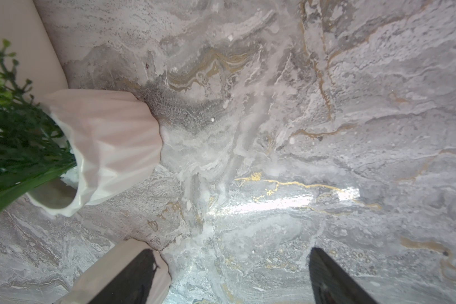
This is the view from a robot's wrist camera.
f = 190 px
1. What is the forward (approach-axis) distance from the jaw tips to the pink-blossomed pot at (110,144)? Measure in millimetres.
63
2. How far vertically does the pink-blossomed pot at (110,144) sit from the gripper's forward line, in the gripper's own frame? Measure in millimetres. Count up as positive.
31
3. Tell me which way, left or right, the TCP should go for the pink-blossomed pot at (110,144).
left
